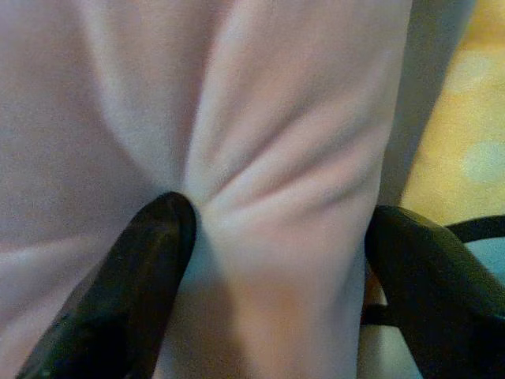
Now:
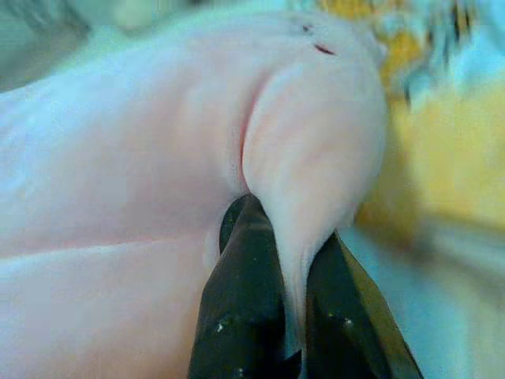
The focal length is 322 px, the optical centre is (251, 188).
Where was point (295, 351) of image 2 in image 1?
moved
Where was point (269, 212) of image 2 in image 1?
moved
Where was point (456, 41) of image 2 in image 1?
out of view
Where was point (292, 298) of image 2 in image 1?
moved
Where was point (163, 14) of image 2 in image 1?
out of view
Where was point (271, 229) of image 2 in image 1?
moved
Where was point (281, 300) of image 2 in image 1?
on the gripper
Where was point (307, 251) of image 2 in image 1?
moved
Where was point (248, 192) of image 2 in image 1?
moved
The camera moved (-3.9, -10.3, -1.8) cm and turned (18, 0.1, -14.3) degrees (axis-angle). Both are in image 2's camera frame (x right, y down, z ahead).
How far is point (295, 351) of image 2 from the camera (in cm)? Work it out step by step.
Same point in image 1: it moved, so can't triangulate
Estimated depth ≈ 6.1 cm
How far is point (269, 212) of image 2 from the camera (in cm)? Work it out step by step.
Same point in image 1: it moved, so can't triangulate
Estimated depth ≈ 7.0 cm
